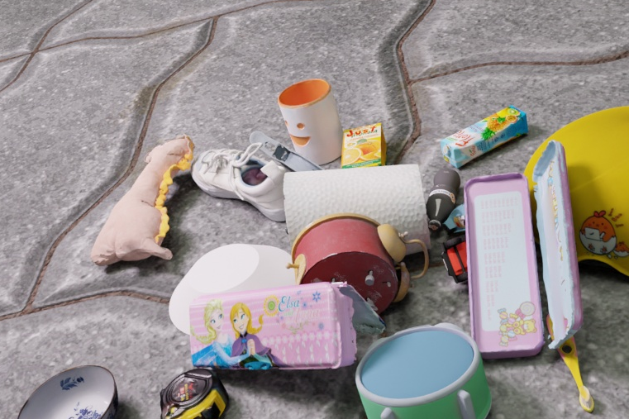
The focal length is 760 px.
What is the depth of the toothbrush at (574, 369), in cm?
75.2
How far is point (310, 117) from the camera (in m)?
1.114
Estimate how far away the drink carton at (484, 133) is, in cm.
107.2
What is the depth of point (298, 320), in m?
0.776
